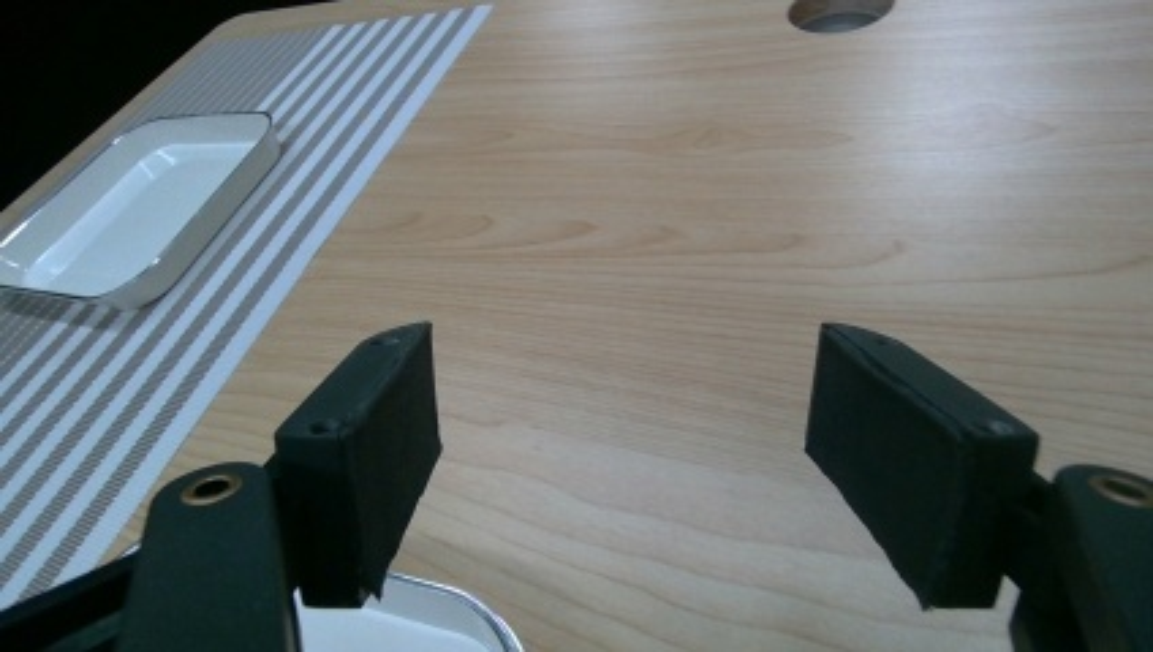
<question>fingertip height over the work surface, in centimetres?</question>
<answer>7.8 cm</answer>
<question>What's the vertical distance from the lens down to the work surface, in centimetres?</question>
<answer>17.2 cm</answer>
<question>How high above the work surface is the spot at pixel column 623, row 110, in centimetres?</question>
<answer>0.0 cm</answer>
